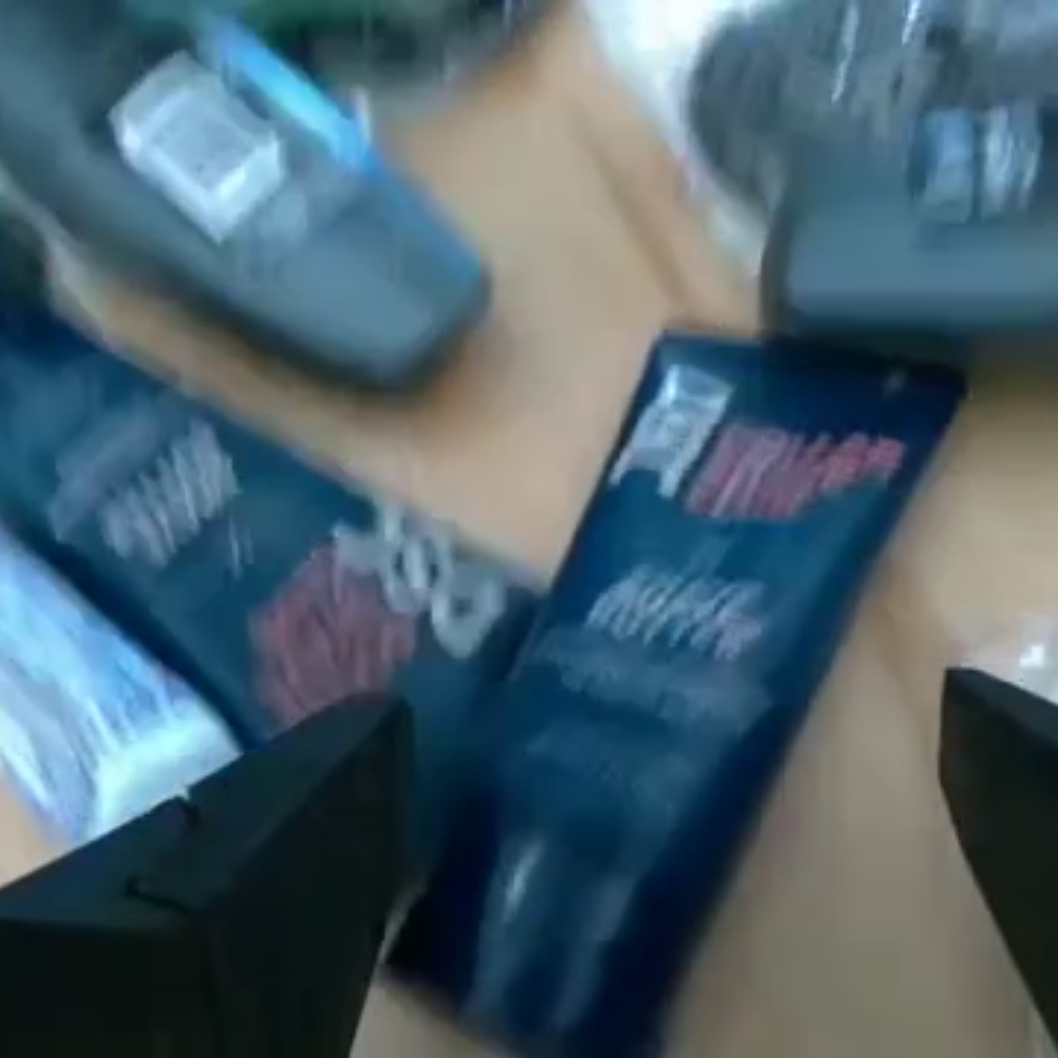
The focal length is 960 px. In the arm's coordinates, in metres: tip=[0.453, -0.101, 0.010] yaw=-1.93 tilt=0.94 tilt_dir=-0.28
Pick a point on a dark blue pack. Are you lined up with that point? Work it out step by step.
Dark blue pack: pixel (662, 648)
Where the gripper would land if lowered vertically: (669, 706)
Offset right in the picture ~ -0.001 m
Offset up in the picture ~ 0.007 m
Picture right, in the arm's axes = (cos(yaw), sin(yaw)) = (cos(-1.93), sin(-1.93)) = (-0.352, -0.936)
Picture up, in the arm's axes = (-sin(yaw), cos(yaw)) = (0.936, -0.352)
Move = offset right * picture right + offset up * picture up = -0.001 * (-0.352, -0.936) + 0.007 * (0.936, -0.352) = (0.007, -0.002) m
Target = tip + move = (0.453, -0.101) + (0.007, -0.002) = (0.460, -0.103) m
Distance to move = sqrt(0.007**2 + (-0.002)**2) = 0.007 m
Lined up (within 0.02 m)? 0.007 < 0.02, so yes
